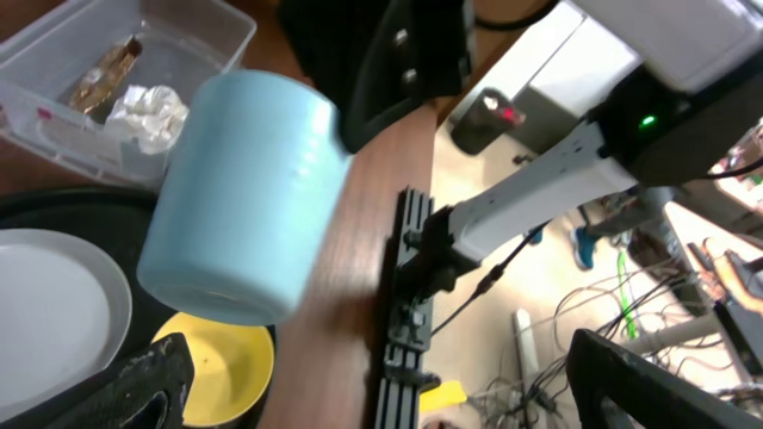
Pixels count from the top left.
- what's the side-to-side gap from the fingers to the light-blue cup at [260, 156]
- 0.043 m left.
- How far is the pale round plate at [64, 286] laterally from where the fingertips are?
- 0.327 m left.
- How far ahead along the tool axis is the light-blue cup from the TCP?
- 0.063 m.
